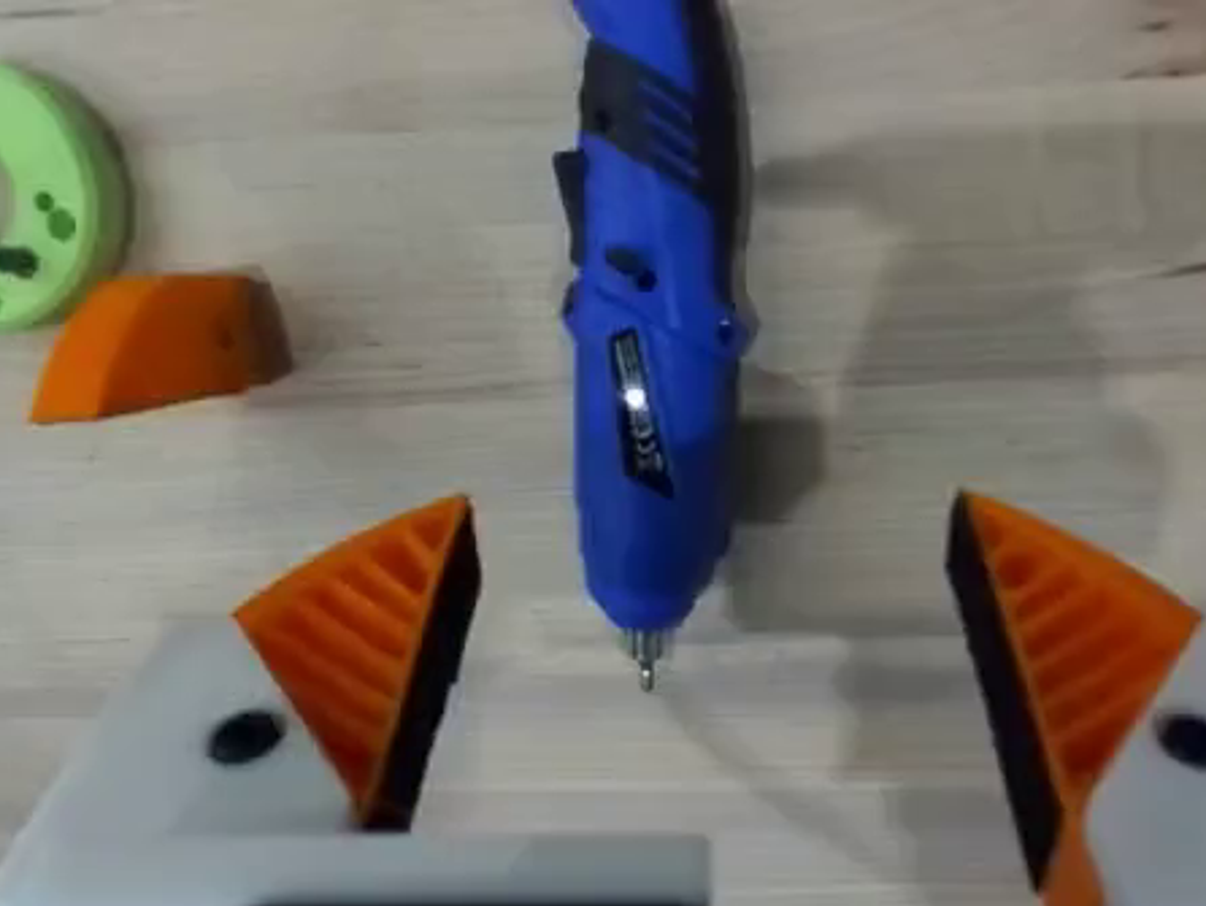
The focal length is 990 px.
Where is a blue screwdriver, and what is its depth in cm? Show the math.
Location: (647, 174)
Edge pixels: (576, 347), (747, 342)
Size in pixels = sqrt((747 - 576)^2 + (347 - 342)^2) = 171 px
Real size ≈ 5.2 cm
Distance from the camera = focal length * real size / size in pixels = 990 * 5.2 / 171 = 30.1 cm
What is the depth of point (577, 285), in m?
0.299
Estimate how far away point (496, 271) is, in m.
0.334
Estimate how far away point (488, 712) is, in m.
0.363
